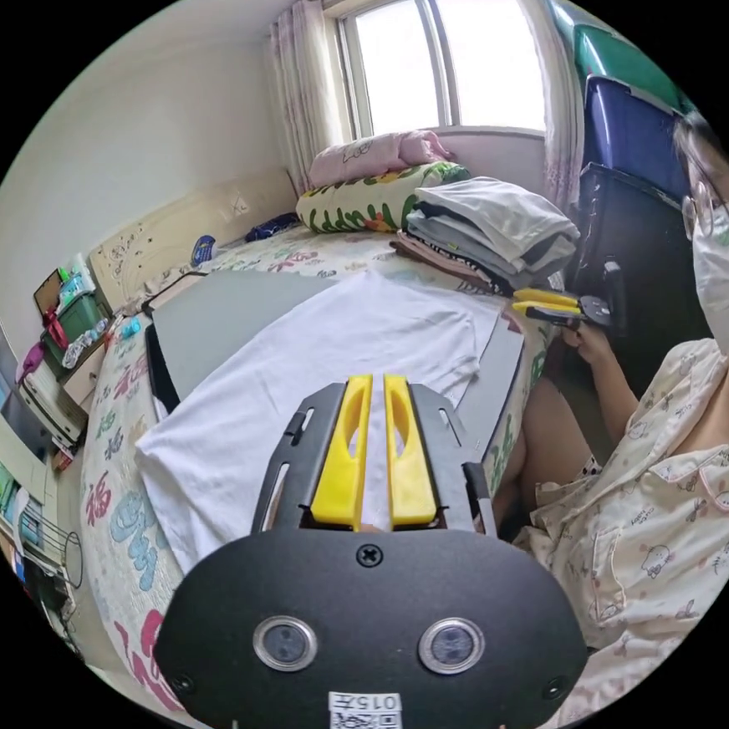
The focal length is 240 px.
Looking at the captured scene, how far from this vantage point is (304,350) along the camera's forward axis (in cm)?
54.2

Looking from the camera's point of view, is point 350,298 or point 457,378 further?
point 350,298

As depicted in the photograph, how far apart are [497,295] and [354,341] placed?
0.488m

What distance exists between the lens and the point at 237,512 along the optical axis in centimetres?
29.2

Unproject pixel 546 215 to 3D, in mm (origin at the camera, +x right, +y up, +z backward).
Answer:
(574, 485, -519)

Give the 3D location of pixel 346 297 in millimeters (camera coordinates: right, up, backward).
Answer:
(-56, 205, -698)

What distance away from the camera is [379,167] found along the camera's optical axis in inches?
49.22

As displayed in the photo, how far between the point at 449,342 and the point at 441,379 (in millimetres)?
113

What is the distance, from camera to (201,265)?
199.7 cm

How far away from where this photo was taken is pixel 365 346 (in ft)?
1.697

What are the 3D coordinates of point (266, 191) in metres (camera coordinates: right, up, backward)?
(-1.368, 2.375, -2.558)

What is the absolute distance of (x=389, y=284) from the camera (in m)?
0.731

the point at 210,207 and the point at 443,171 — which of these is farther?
the point at 210,207

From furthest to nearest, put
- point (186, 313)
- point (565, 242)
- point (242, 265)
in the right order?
point (242, 265) → point (186, 313) → point (565, 242)

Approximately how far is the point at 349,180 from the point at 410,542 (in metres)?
2.019

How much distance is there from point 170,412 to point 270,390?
318 mm

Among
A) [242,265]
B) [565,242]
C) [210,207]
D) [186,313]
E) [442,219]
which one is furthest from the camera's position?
[210,207]

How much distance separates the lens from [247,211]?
249.6 cm

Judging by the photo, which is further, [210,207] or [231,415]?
[210,207]

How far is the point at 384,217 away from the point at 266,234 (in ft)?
5.441

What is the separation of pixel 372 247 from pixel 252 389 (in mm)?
984

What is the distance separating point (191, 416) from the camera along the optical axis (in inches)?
17.66

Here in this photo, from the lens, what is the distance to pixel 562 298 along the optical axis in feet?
1.624
